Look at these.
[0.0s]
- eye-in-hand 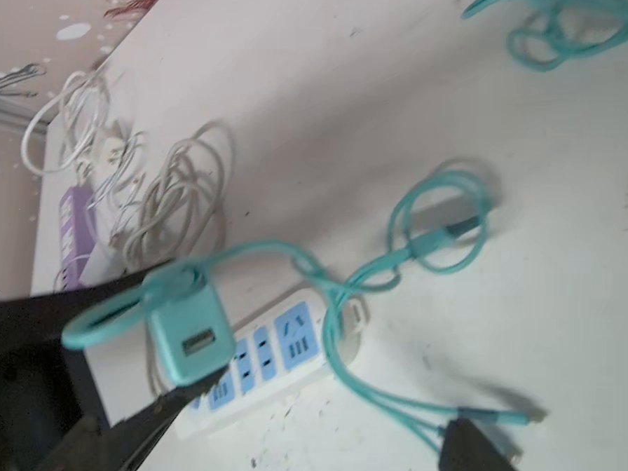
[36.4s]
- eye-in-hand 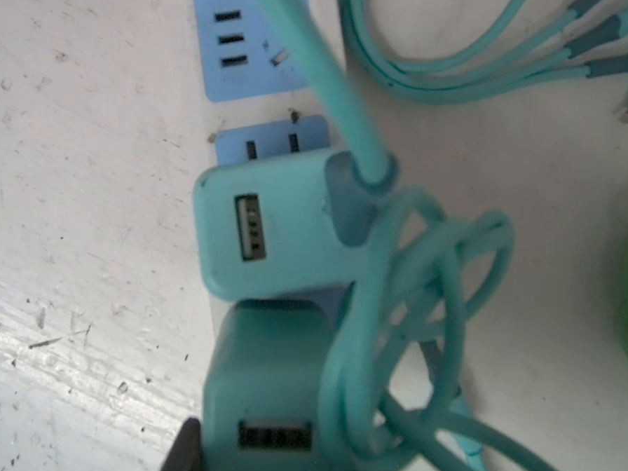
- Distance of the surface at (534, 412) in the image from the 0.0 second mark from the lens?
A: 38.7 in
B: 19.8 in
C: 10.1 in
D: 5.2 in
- C: 10.1 in
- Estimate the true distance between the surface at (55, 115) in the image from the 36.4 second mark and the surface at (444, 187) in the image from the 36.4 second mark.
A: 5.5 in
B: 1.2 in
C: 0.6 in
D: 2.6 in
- A: 5.5 in
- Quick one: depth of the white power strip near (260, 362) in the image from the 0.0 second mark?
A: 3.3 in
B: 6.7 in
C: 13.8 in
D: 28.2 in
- C: 13.8 in
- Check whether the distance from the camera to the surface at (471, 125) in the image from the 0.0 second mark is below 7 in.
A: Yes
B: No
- B: No
